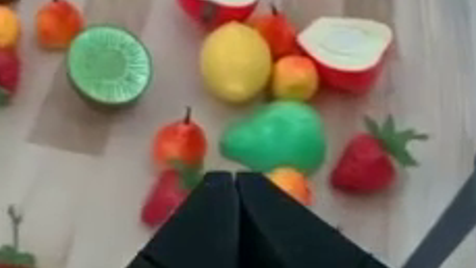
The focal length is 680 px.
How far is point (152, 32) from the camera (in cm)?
45.6
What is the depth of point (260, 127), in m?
0.39
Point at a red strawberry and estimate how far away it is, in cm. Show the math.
Position in the image: (375, 152)
Endpoints: (362, 192), (394, 126)
Span in the image = sqrt((394 - 362)**2 + (192 - 126)**2) = 73 px
Actual span ~ 4.0 cm
Distance = focal length * actual span / span in the image = 680 * 4.0 / 73 = 37.3 cm
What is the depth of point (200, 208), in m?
0.09
